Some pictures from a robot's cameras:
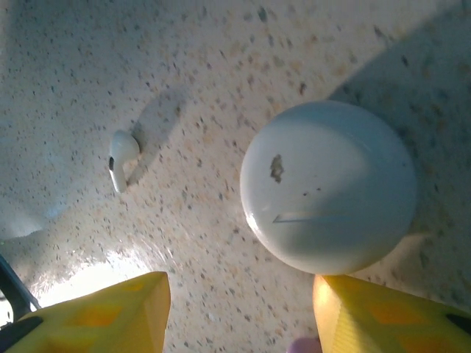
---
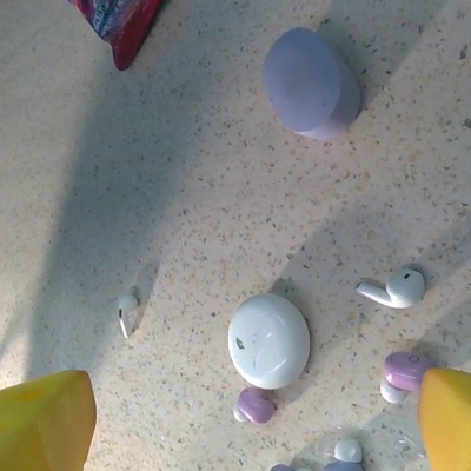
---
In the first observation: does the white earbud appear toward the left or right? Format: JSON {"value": "left"}
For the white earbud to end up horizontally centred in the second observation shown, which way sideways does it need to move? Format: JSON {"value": "left"}
